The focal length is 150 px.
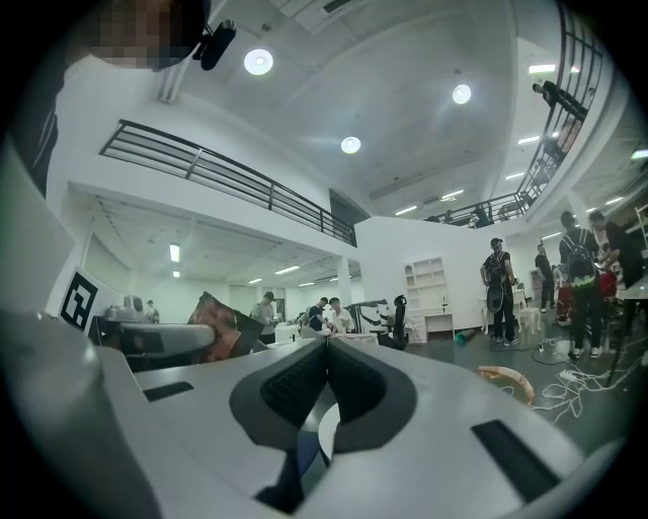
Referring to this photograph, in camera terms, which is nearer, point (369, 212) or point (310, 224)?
point (310, 224)

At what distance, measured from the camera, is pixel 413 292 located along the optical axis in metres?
4.188

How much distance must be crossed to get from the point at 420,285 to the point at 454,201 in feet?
26.326

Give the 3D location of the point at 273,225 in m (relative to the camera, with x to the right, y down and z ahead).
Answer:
(-1.136, -0.772, 3.227)

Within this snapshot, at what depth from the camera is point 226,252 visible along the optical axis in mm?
4198

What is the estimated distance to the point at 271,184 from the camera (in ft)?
11.723

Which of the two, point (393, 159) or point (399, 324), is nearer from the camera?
point (399, 324)

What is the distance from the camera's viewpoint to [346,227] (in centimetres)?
613.1

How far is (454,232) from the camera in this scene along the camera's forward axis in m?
3.883

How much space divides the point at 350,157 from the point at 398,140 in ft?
6.955

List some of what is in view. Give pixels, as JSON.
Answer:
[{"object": "packet", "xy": [215, 325]}]

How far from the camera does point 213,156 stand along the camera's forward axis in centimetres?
249.6

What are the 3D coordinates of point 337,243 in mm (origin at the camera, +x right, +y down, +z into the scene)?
(387, -527, 4768)

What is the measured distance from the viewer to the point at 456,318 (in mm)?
3363

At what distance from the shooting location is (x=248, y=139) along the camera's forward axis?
342.0 centimetres

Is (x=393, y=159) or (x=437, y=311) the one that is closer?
(x=437, y=311)

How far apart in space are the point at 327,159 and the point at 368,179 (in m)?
2.525

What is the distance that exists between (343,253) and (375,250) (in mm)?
1256
